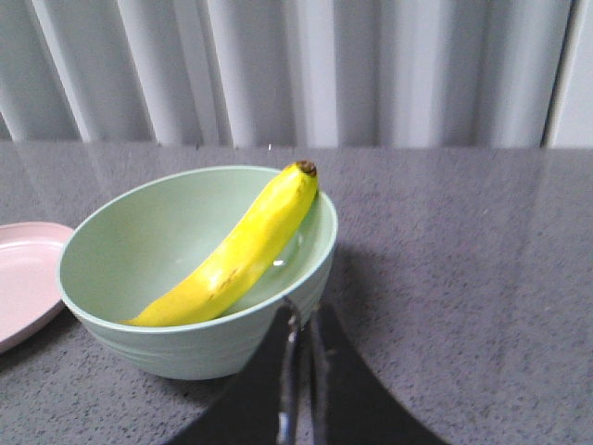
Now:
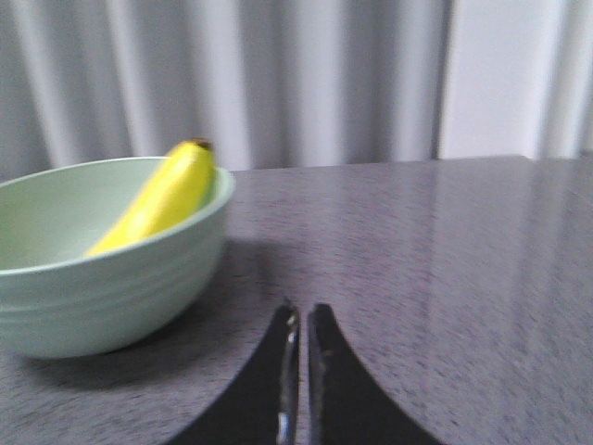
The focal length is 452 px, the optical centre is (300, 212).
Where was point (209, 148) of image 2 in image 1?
[315, 174]
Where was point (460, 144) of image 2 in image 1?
[573, 131]
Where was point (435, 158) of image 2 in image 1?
[544, 146]
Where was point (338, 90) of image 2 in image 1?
[441, 70]
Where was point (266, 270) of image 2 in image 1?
[360, 285]
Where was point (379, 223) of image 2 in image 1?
[477, 235]
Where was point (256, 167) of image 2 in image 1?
[345, 144]
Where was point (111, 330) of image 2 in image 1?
[231, 366]
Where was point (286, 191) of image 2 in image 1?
[378, 181]
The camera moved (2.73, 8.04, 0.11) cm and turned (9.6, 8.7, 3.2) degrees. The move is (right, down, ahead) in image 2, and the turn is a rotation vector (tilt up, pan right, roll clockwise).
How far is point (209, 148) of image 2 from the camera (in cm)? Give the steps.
Same point in image 1: (315, 174)
Lens distortion: small
Corrected for the turn = (315, 174) rotated by (-9.6, -8.7, -3.2) degrees = (246, 251)
Parallax in y = 251 - 148 = 103 px
Pixels from centre = 251 - 212 = 39 px
Depth = (focal length * move down - pixels from centre * move ahead) / parallax = (452 * 8.04 - 39 * 0.11) / 103 = (3634.08 - 4.29) / 103 = 3629.79 / 103 = 35.2 cm
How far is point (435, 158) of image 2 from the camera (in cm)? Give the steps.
Same point in image 1: (544, 146)
Lens distortion: small
Corrected for the turn = (544, 146) rotated by (-9.6, -8.7, -3.2) degrees = (458, 213)
Parallax in y = 213 - 158 = 55 px
Pixels from centre = 213 - 212 = 1 px
Depth = (focal length * move down - pixels from centre * move ahead) / parallax = (452 * 8.04 - 1 * 0.11) / 55 = (3634.08 - 0.11) / 55 = 3633.97 / 55 = 66.1 cm
